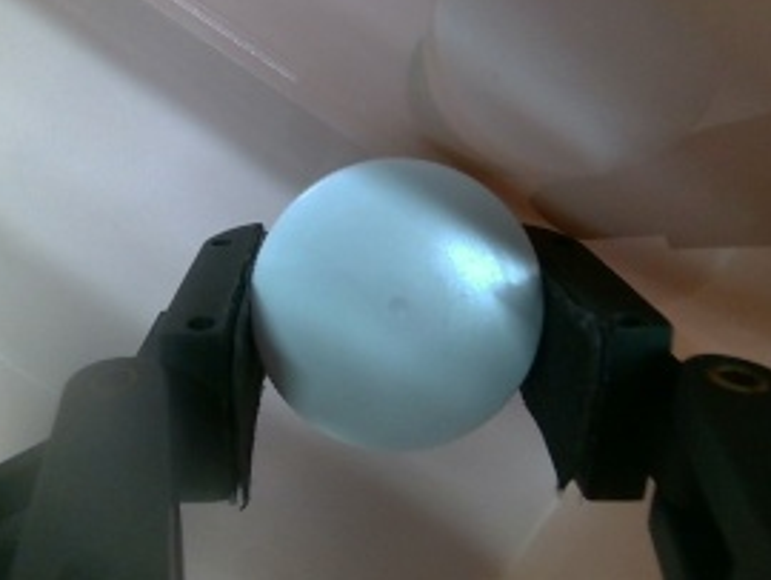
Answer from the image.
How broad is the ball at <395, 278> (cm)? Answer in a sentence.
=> The width across the ball at <395, 278> works out to 4.0 centimetres.
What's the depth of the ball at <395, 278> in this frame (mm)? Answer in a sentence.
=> The distance from the camera to the ball at <395, 278> is 83 millimetres.
